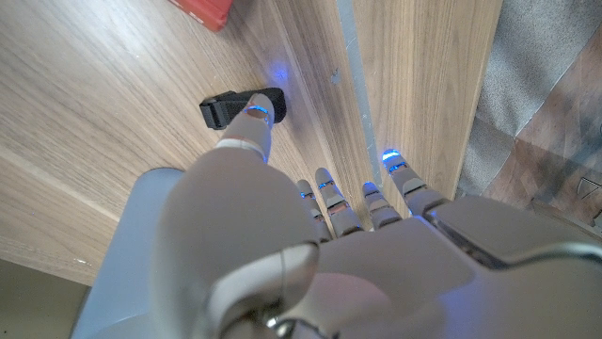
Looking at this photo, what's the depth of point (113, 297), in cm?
13.2 centimeters
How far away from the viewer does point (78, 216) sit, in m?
0.241 meters
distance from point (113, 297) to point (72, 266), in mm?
229 millimeters
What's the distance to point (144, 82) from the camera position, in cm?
20.1 centimeters
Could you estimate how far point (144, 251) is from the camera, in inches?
6.2 inches
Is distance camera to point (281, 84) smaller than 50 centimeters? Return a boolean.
true
